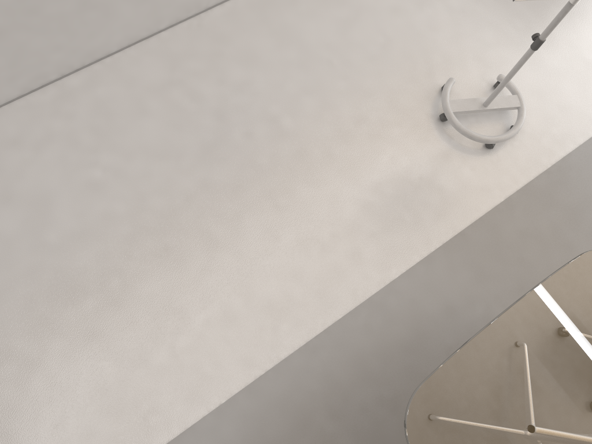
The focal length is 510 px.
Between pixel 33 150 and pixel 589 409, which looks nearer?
pixel 589 409

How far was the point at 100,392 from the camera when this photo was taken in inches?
99.3

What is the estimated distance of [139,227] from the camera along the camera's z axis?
2816 mm

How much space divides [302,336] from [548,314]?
1195 millimetres

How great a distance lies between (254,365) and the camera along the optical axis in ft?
8.68

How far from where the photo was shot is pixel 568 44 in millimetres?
3586

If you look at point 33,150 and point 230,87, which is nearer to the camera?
point 33,150

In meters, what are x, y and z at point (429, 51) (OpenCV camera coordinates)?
(0.89, -1.14, 3.43)

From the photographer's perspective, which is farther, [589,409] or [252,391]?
[252,391]

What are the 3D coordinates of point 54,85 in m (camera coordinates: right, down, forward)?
(-1.44, -0.81, 3.04)

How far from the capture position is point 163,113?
10.0ft

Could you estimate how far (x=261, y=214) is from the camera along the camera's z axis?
2919 mm

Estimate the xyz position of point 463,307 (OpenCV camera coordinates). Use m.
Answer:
(0.94, 0.48, 2.87)

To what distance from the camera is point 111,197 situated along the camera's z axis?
9.37 feet

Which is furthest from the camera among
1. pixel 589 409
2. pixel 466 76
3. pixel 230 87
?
pixel 466 76

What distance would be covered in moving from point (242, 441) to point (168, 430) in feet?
1.20

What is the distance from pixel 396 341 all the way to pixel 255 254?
900 millimetres

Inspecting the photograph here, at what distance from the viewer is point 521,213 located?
10.2ft

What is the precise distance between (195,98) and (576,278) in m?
2.27

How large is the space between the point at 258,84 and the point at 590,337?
2.25m

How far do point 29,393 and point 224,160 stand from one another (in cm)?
156

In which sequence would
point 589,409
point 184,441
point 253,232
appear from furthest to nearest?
point 253,232 > point 184,441 > point 589,409

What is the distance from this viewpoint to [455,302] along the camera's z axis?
287cm
